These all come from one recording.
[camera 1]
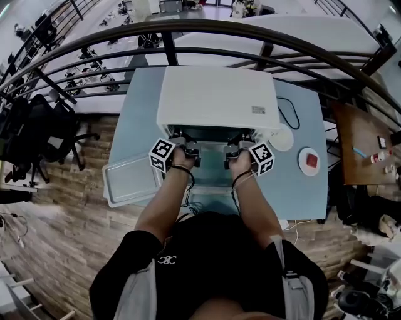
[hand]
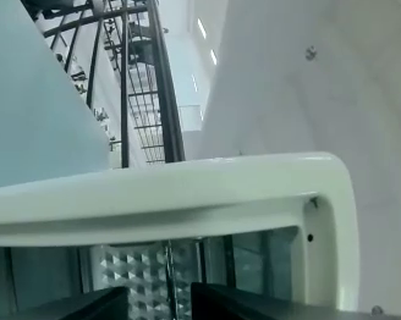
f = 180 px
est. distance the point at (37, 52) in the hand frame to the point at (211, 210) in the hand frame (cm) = 36
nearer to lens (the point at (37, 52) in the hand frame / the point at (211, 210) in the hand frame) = point at (211, 210) in the hand frame
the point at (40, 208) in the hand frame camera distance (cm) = 5
